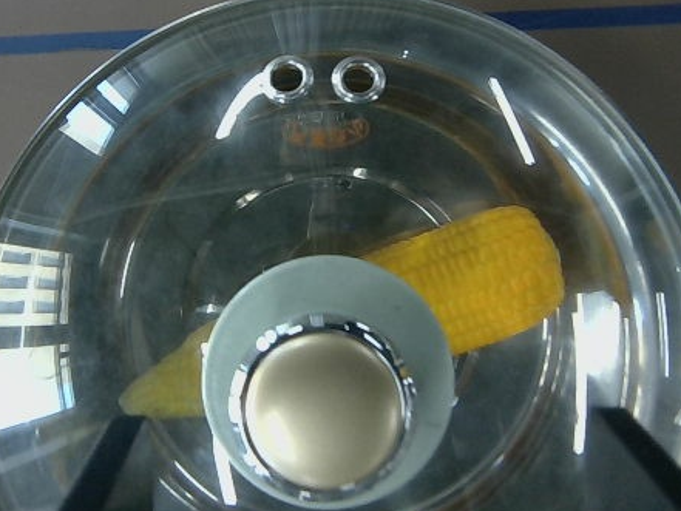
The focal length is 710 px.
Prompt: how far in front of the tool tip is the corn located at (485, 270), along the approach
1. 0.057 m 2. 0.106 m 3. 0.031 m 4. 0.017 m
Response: 2

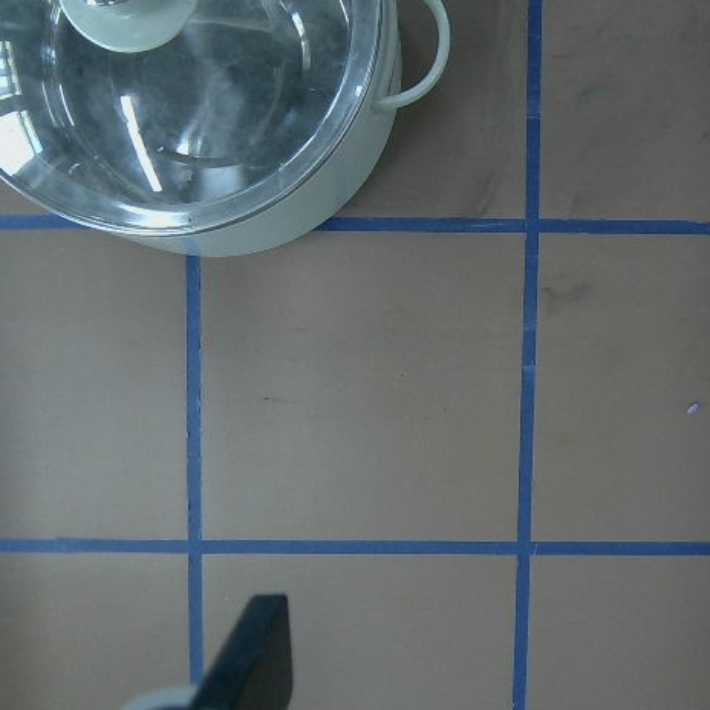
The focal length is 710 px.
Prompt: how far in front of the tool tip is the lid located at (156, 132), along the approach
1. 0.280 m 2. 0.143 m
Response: 1

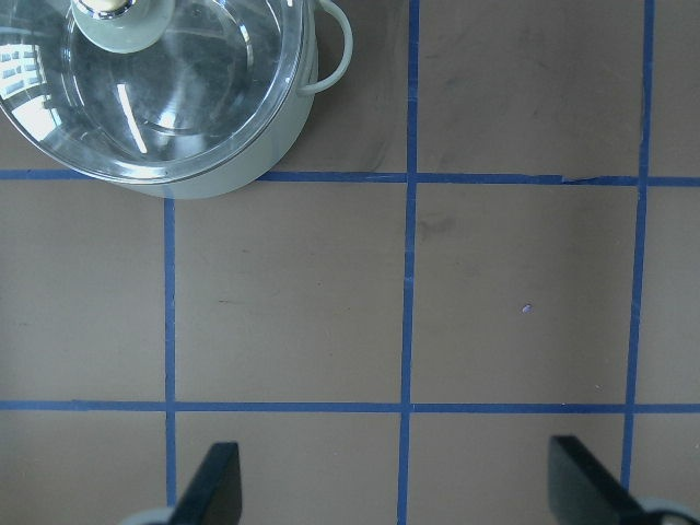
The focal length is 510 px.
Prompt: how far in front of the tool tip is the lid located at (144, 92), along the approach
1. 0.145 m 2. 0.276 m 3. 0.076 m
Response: 2

